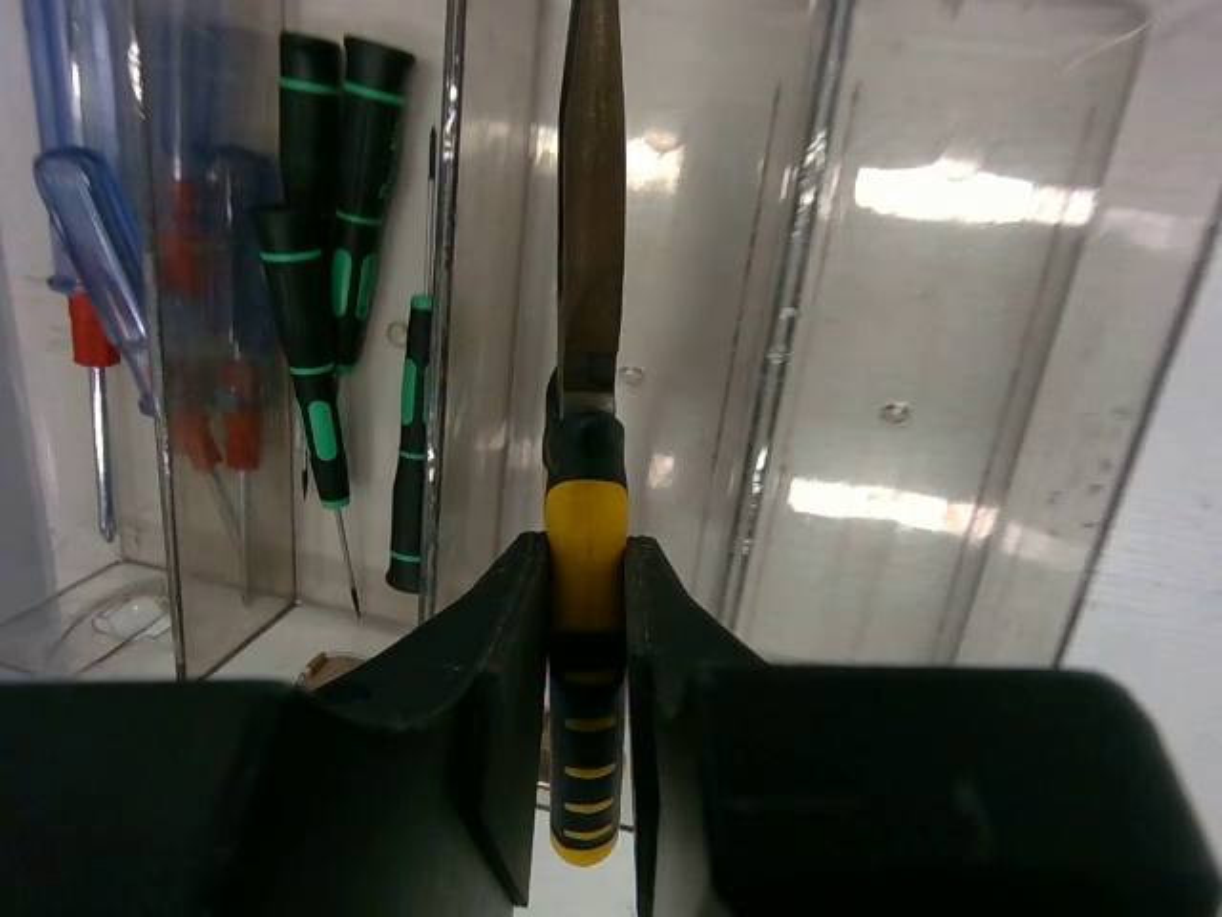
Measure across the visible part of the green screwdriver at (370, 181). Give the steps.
Real size ≈ 8.7 cm
Edges: (361, 347), (379, 44)
Apparent size = √((379 − 361)² + (347 − 44)²) = 304 px
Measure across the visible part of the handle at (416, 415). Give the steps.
Real size ≈ 9.8 cm
Edges: (402, 590), (427, 297)
Apparent size = √((427 − 402)² + (590 − 297)²) = 294 px
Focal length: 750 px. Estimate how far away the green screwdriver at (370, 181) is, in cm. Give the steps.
Distance from the camera = focal length × real size ÷ apparent size = 750 × 8.7 ÷ 304 = 21.5 cm
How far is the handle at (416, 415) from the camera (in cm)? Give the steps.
Distance from the camera = focal length × real size ÷ apparent size = 750 × 9.8 ÷ 294 = 25.0 cm
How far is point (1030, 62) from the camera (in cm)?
18.5
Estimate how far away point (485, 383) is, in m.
0.232
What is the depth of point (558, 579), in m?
0.128
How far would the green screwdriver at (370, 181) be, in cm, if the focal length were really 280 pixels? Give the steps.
Distance from the camera = focal length × real size ÷ apparent size = 280 × 8.7 ÷ 304 = 8.0 cm
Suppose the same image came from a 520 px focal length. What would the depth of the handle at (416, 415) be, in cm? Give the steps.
Distance from the camera = focal length × real size ÷ apparent size = 520 × 9.8 ÷ 294 = 17.3 cm
